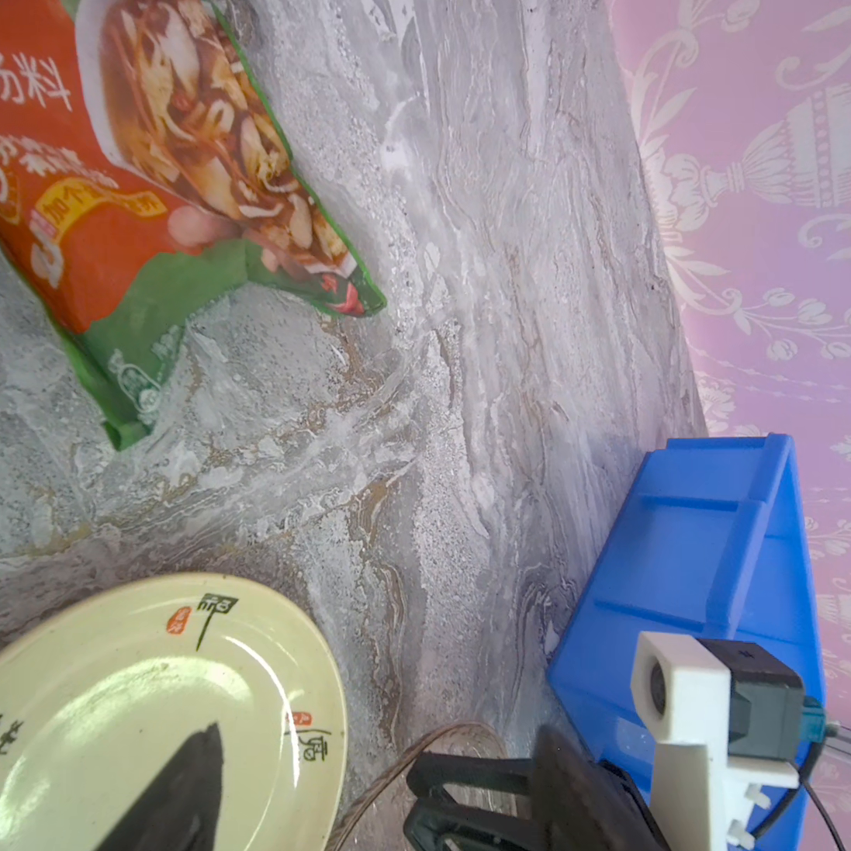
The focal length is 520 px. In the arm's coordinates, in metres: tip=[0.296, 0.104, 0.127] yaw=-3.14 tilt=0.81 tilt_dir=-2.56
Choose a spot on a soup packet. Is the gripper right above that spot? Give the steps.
Soup packet: pixel (121, 161)
Spot straight below the gripper: (160, 609)
Gap right in the picture ~ -0.017 m
Gap up in the picture ~ 0.119 m
Picture right, in the arm's axes = (cos(yaw), sin(yaw)) = (cos(-3.14), sin(-3.14)) = (-1.000, -0.002)
Picture up, in the arm's axes = (-sin(yaw), cos(yaw)) = (0.002, -1.000)
Move = gap right * picture right + gap up * picture up = -0.017 * (-1.000, -0.002) + 0.119 * (0.002, -1.000) = (0.017, -0.119) m
Goal = tip + move = (0.296, 0.104) + (0.017, -0.119) = (0.313, -0.015) m
Length of the move = sqrt(0.017**2 + (-0.119)**2) = 0.120 m
Lined up (within 0.02 m)? 0.120 >= 0.02, so no
